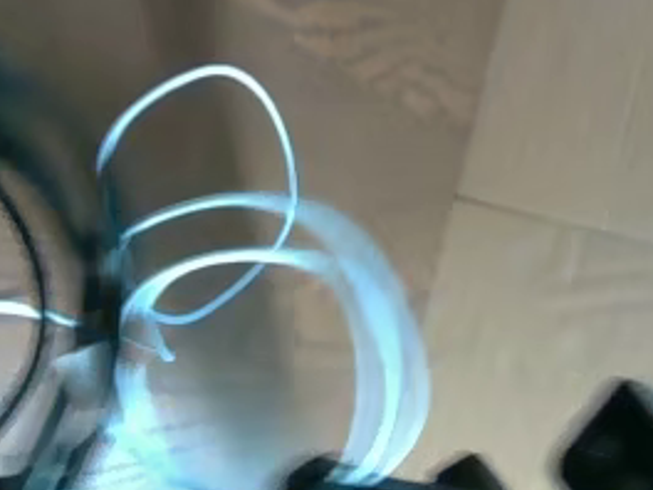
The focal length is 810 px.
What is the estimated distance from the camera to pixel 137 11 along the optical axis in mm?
367

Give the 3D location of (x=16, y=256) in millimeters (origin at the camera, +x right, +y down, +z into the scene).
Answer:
(-131, 5, 334)

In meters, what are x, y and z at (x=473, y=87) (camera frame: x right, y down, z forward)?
(0.166, -0.178, 0.923)

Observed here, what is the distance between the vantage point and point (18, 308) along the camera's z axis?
0.343 metres

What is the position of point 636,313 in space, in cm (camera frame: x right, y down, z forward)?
(33.7, 7.5, 88.3)

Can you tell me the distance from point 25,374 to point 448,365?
674 mm

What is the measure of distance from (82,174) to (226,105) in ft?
0.391

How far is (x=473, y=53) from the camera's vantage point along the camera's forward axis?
0.890m

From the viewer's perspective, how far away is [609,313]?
0.895 meters

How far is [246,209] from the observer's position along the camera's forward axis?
506 millimetres

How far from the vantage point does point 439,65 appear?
792 millimetres

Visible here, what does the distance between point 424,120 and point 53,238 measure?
1.633 ft

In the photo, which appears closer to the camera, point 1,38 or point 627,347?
point 1,38

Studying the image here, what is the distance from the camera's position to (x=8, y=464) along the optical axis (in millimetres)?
359

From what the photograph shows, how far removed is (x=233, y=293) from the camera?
0.517 meters

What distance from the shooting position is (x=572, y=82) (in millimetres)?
913

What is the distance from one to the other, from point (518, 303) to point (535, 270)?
1.65 inches

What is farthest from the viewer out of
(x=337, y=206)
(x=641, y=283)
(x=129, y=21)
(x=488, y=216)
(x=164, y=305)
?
(x=488, y=216)

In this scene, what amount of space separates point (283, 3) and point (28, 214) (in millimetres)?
224

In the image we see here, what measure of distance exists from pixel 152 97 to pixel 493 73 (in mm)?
632

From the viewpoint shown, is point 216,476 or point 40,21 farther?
point 216,476

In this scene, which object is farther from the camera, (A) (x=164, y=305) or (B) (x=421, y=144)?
(B) (x=421, y=144)

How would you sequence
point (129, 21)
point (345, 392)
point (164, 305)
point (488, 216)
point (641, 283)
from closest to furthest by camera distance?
point (129, 21), point (164, 305), point (345, 392), point (641, 283), point (488, 216)
